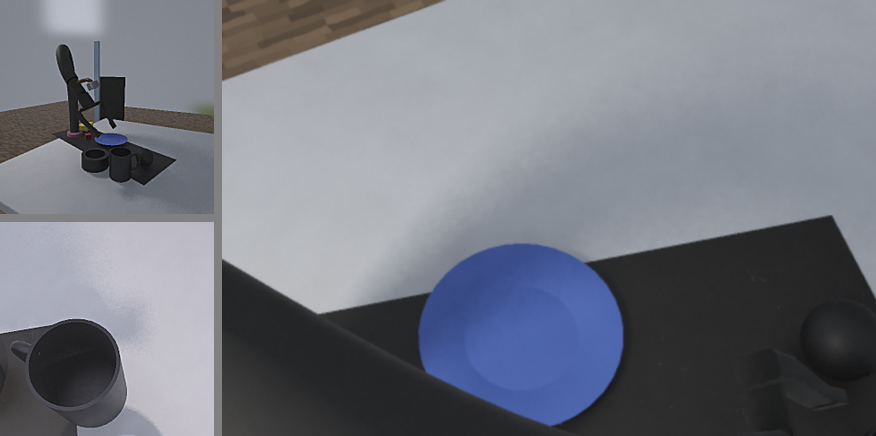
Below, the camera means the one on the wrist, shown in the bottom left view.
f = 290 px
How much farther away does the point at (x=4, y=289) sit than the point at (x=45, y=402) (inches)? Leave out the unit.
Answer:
6.6
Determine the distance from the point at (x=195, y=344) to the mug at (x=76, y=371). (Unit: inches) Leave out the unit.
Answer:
4.9
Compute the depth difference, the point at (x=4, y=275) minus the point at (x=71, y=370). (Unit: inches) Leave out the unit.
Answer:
3.0
